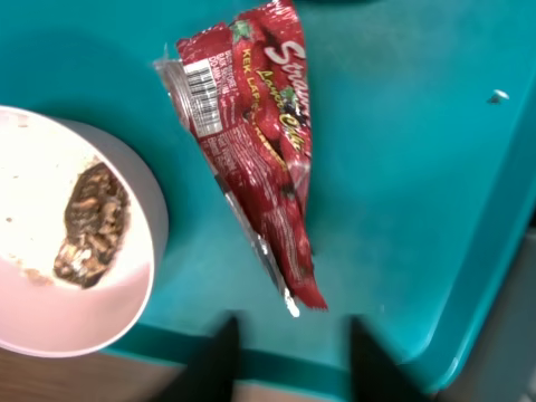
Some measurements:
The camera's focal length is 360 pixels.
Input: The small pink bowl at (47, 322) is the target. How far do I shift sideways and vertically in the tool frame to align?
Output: 13 cm to the left and 7 cm down
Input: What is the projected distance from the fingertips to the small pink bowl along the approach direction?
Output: 7 cm
